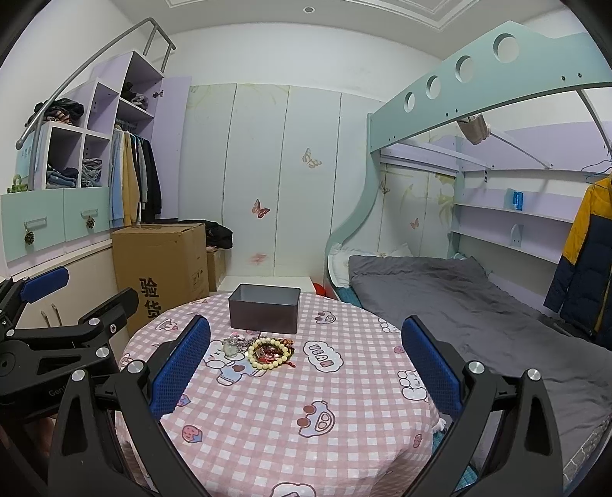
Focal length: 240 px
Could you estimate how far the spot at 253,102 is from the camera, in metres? 1.472 metres
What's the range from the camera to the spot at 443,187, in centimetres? 176.5 centimetres
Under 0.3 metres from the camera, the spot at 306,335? no
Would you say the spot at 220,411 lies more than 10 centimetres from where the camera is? yes
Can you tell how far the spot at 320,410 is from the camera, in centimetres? 26.9 centimetres
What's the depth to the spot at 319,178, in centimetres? 164.8 centimetres
